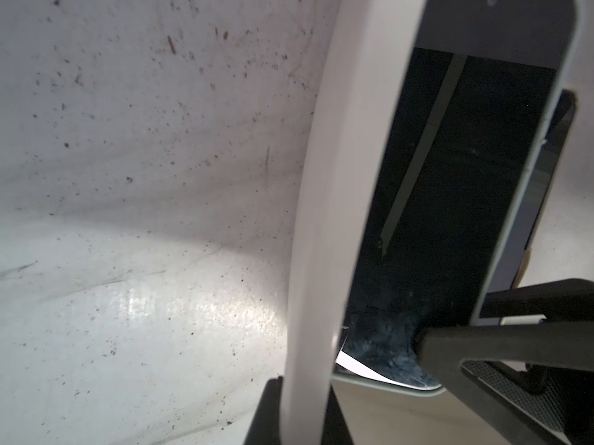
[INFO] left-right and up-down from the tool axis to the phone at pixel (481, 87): right 6 centimeters, then up 9 centimeters
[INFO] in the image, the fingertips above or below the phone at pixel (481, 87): below
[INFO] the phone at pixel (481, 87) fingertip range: 12 centimeters
